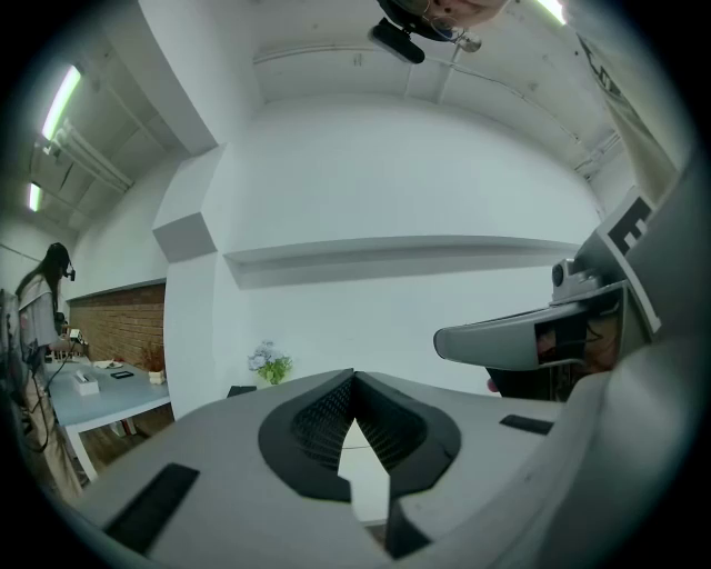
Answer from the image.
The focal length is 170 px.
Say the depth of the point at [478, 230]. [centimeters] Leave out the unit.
72.8
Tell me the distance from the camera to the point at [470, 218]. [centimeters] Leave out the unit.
73.8
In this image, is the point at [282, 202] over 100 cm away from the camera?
no
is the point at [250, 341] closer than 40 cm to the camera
no
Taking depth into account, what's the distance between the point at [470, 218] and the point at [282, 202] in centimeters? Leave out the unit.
94.7
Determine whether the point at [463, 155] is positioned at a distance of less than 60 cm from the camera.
no
